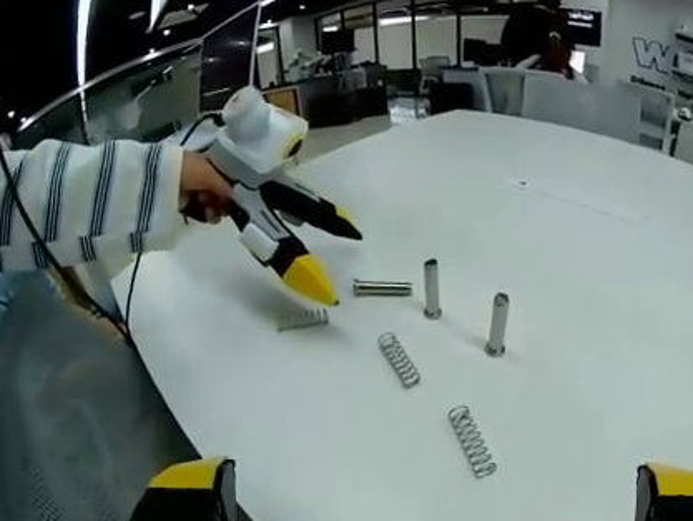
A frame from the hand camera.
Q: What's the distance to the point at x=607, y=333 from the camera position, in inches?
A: 9.8
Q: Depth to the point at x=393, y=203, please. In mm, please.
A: 536
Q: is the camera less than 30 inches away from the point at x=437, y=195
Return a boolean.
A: True
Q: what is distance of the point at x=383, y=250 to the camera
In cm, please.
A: 42.7
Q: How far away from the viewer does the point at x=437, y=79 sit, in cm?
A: 465.9
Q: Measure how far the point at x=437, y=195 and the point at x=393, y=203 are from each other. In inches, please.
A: 2.9
